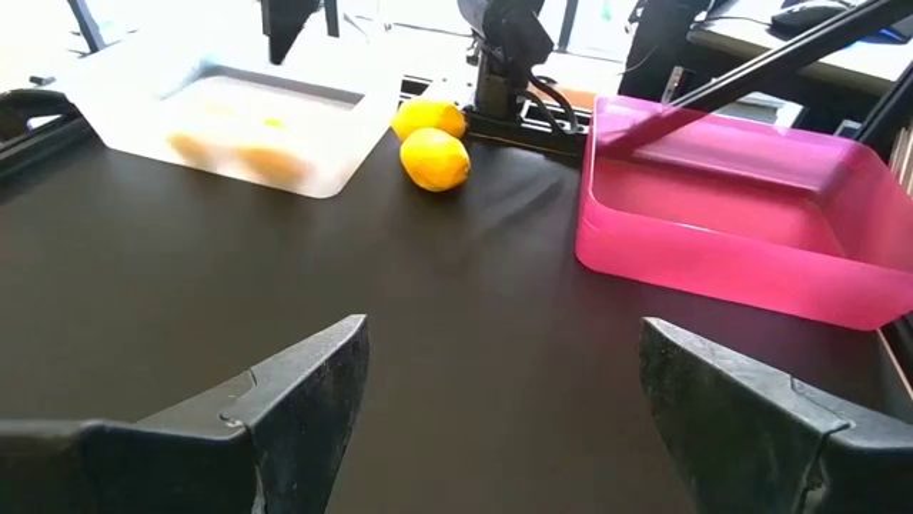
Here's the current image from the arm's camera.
the lemon near (432, 150) depth estimate ... 39.3 cm.
distance from camera to the pink basket near (749, 213) ... 44.2 cm.
the lemon near (432, 150) breadth ... 6.0 cm.
